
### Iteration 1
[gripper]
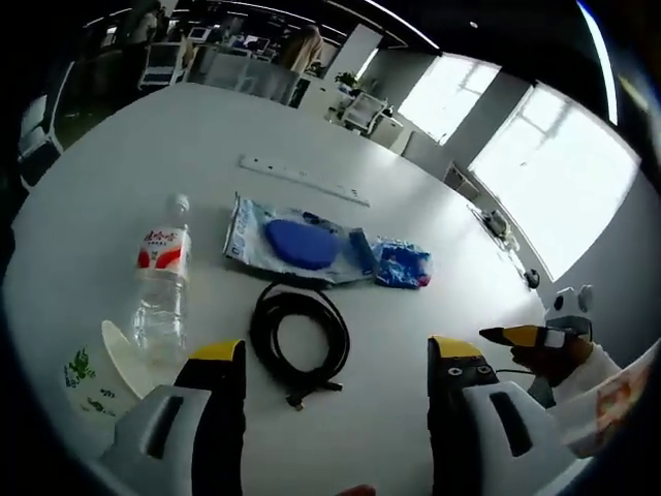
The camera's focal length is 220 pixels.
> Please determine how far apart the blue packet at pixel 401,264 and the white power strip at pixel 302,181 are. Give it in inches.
distance from the blue packet at pixel 401,264 to the white power strip at pixel 302,181 is roughly 10 inches
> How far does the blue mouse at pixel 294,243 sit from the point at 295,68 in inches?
The straight-line distance between the point at 295,68 and the blue mouse at pixel 294,243 is 98 inches.
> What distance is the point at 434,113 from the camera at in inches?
The distance from the camera to the point at 434,113 comes out to 117 inches.

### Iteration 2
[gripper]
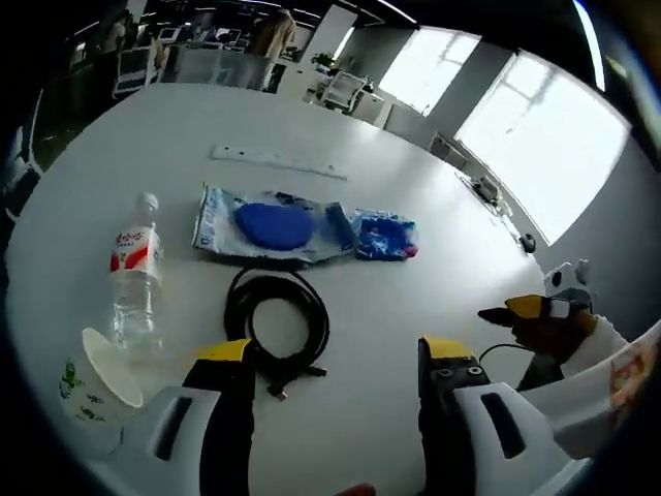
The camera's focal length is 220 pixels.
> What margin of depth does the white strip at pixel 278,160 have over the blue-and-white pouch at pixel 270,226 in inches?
Seen from the camera, the white strip at pixel 278,160 lies further off than the blue-and-white pouch at pixel 270,226 by about 5 inches.
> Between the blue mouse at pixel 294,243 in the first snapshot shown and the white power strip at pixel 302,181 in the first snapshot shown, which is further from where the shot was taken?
As for the white power strip at pixel 302,181 in the first snapshot shown and the blue mouse at pixel 294,243 in the first snapshot shown, the farther away is the white power strip.
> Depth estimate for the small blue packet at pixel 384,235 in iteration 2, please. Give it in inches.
The camera is separated from the small blue packet at pixel 384,235 in iteration 2 by 14 inches.
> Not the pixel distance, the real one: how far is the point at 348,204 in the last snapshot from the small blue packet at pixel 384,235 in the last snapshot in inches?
The vector from the point at 348,204 in the last snapshot to the small blue packet at pixel 384,235 in the last snapshot has a length of 4 inches.
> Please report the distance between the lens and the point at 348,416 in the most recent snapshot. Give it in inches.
The point at 348,416 in the most recent snapshot appears at a camera distance of 7 inches.
